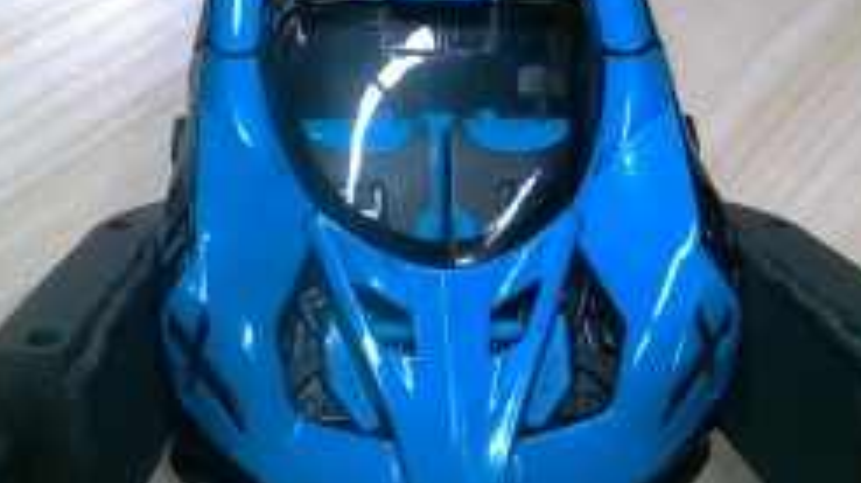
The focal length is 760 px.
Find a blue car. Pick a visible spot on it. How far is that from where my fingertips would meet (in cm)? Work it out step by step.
Where the fingertips would meet: pixel (429, 254), depth ≈ 11.4 cm
Blue car: pixel (449, 274), depth ≈ 7.8 cm
Forward = object depth − fingertip depth = 7.8 − 11.4 = -3.6 cm
Right of the fingertips ≈ -0.1 cm
Down from the fingertips ≈ 0.0 cm
Distance = √(forward² + right² + down²) = √((-3.6)² + (-0.1)² + 0.0²) = 3.6 cm
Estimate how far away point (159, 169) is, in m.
0.121
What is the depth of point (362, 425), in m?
0.073
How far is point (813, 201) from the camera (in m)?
0.119
